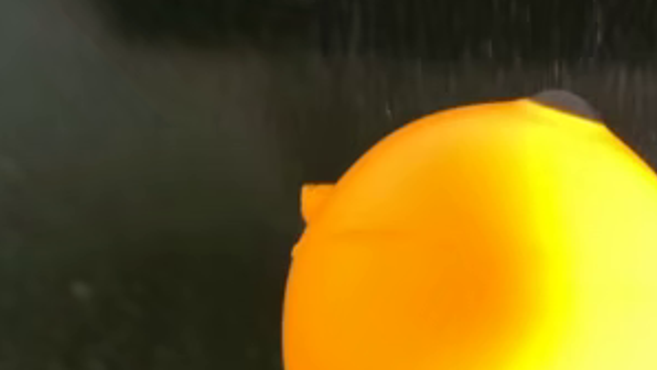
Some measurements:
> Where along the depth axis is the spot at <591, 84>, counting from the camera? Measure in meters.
About 0.227 m.
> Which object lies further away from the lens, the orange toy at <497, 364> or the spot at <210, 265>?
The spot at <210, 265>.
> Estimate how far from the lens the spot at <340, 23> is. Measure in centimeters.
About 25.8 cm.
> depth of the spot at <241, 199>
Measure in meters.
About 0.244 m.
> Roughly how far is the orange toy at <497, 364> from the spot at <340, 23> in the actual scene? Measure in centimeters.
About 20.6 cm.
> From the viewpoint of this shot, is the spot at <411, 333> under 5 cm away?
No.
